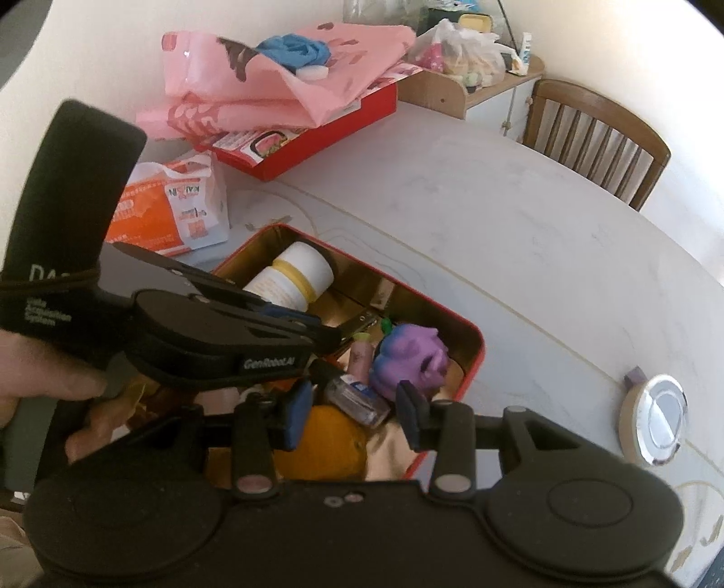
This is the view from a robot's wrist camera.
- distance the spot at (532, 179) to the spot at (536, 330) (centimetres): 24.4
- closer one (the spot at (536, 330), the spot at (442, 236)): spot at (536, 330)
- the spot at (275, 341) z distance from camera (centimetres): 13.4
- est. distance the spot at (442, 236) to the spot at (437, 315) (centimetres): 14.4
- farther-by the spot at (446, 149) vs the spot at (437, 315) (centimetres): 21.5
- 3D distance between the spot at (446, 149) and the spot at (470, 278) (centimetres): 23.5
